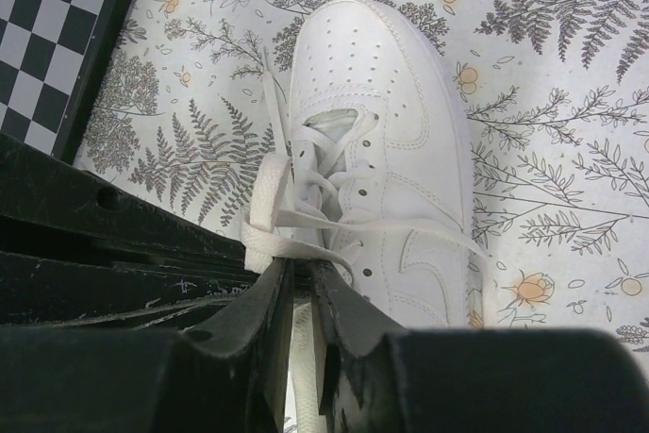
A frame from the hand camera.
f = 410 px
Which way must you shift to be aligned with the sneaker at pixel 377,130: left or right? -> Right
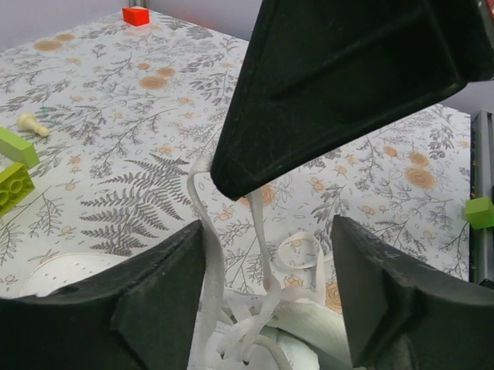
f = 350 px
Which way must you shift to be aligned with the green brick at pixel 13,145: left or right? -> Left
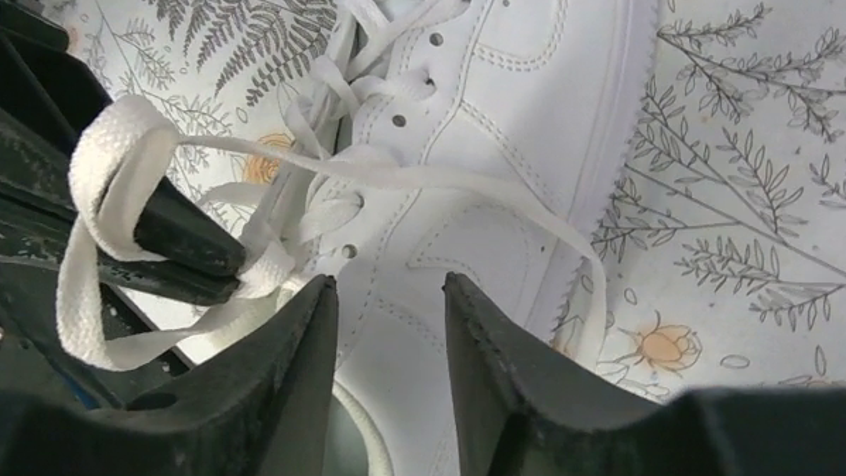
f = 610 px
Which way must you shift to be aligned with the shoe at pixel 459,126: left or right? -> Right
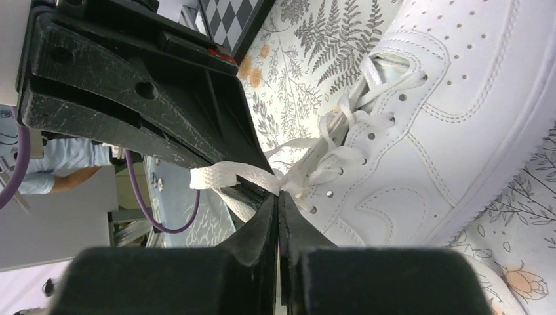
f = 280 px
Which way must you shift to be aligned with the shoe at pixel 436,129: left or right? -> Right
